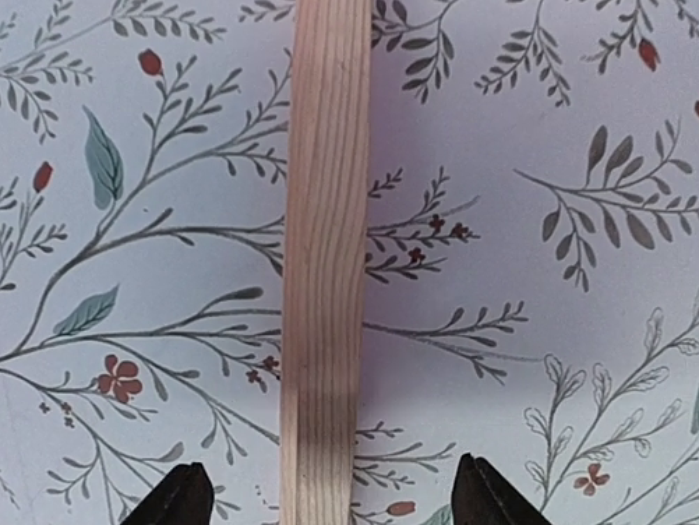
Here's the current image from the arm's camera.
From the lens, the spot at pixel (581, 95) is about 0.122 m away.
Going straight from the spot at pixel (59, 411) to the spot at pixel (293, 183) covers 0.109 m.
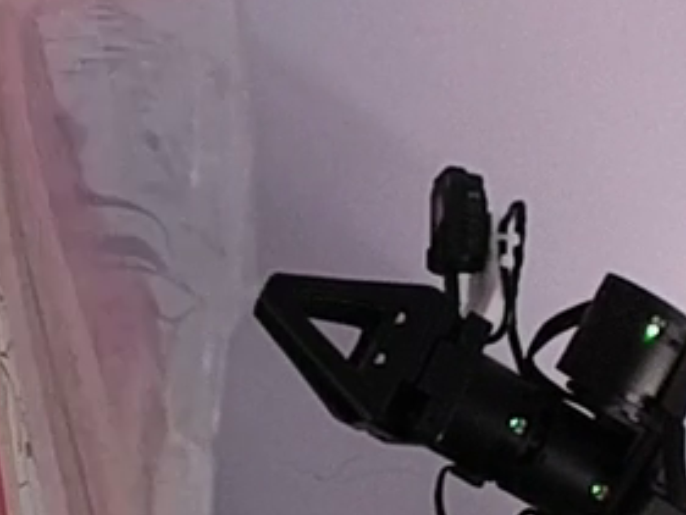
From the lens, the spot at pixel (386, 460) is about 0.649 m away.
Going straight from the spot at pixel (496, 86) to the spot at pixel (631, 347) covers 0.306 m.
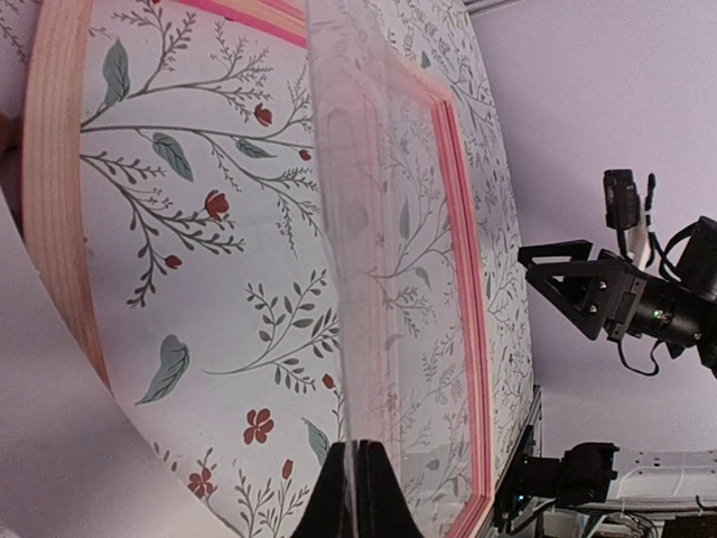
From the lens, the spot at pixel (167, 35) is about 0.125 m away.
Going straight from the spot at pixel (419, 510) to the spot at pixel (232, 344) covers 0.213 m.
